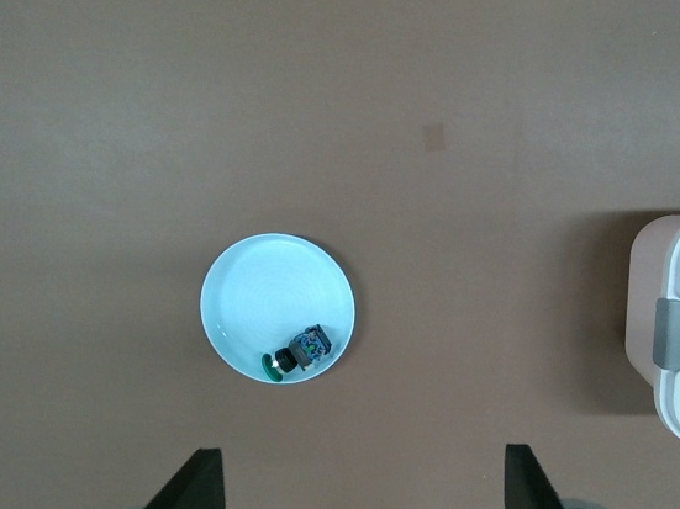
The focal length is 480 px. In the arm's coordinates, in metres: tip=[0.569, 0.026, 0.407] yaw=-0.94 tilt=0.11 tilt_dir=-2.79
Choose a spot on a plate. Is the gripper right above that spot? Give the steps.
Plate: at (274, 285)
Going straight down, the gripper lands at: (399, 260)
Gap right in the image ~ -0.151 m
Gap up in the image ~ -0.027 m
Image right, in the arm's axes = (cos(yaw), sin(yaw)) = (cos(-0.94), sin(-0.94)) = (0.590, -0.808)
Image up, in the arm's axes = (-sin(yaw), cos(yaw)) = (0.808, 0.590)
Move = gap right * image right + gap up * image up = -0.151 * (0.590, -0.808) + (-0.027) * (0.808, 0.590) = (-0.111, 0.106) m
New position = tip + move = (0.569, 0.026) + (-0.111, 0.106) = (0.458, 0.132) m
Length of the move = sqrt((-0.111)**2 + 0.106**2) = 0.153 m
Lined up (within 0.02 m)? 0.153 >= 0.02, so no
